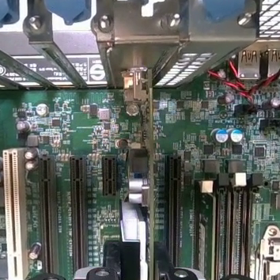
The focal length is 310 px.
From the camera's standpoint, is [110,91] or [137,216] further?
[110,91]

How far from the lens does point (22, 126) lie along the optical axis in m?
0.19

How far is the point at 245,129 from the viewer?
0.681 ft

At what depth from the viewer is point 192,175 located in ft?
0.68

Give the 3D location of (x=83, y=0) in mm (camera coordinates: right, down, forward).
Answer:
(-15, -36, 80)

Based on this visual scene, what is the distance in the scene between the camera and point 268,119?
20.6 centimetres

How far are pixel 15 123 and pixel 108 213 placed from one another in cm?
8.4

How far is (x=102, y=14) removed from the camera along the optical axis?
9.1 centimetres

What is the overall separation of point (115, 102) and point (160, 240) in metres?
0.10

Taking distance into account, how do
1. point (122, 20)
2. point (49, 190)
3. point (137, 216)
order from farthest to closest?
1. point (49, 190)
2. point (137, 216)
3. point (122, 20)

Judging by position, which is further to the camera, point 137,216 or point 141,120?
point 141,120

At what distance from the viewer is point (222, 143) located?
0.677 feet

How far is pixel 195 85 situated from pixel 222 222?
9.1cm

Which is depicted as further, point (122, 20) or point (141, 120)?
point (141, 120)

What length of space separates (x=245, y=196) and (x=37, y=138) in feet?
0.45

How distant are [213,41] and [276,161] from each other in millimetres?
139

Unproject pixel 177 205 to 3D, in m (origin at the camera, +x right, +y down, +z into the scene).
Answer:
(0.024, 0.042, 0.201)

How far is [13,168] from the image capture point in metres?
0.19

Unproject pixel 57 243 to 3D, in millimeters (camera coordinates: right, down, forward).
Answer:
(-55, 69, 199)

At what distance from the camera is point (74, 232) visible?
0.654ft

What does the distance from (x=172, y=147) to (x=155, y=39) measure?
0.12 meters

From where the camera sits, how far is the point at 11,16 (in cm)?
8.4

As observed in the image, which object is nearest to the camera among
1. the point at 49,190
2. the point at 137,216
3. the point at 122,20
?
the point at 122,20
